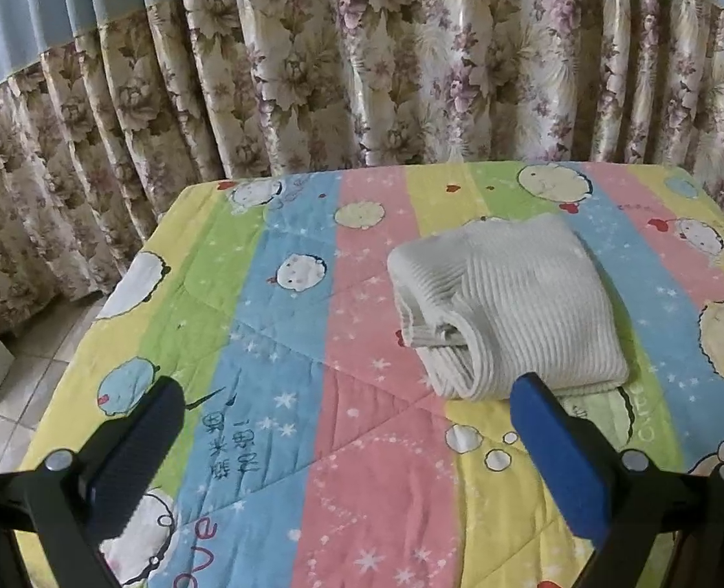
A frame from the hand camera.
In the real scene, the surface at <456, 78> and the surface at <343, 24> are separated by 26.2 cm, point to point.
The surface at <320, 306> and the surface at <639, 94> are 86.8 cm apart.
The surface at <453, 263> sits 37.8 cm from the camera.
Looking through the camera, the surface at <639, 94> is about 67.1 cm away.
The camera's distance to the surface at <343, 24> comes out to 68.4 cm.
